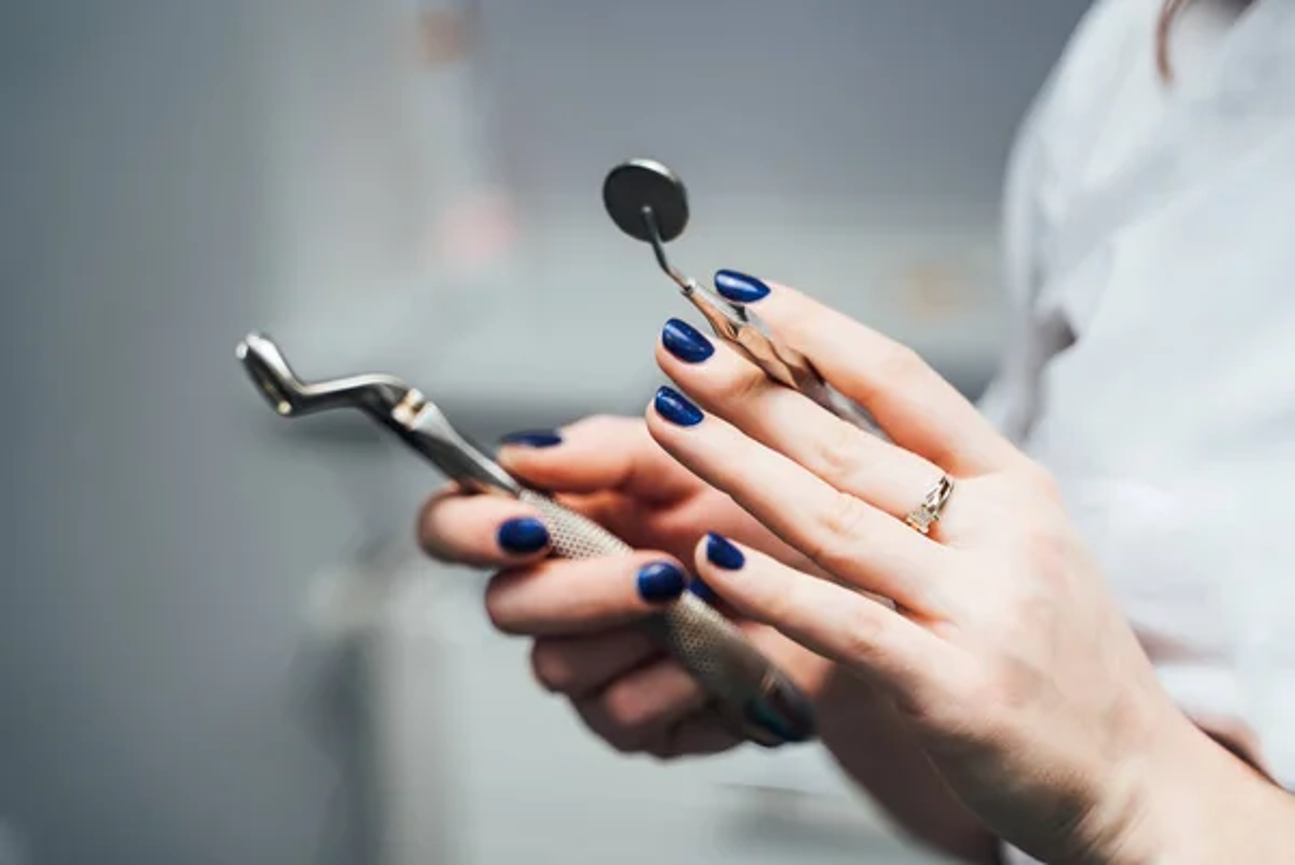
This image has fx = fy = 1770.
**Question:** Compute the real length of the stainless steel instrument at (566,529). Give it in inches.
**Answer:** 6.5 inches

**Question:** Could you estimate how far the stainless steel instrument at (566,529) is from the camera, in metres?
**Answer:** 0.431 metres

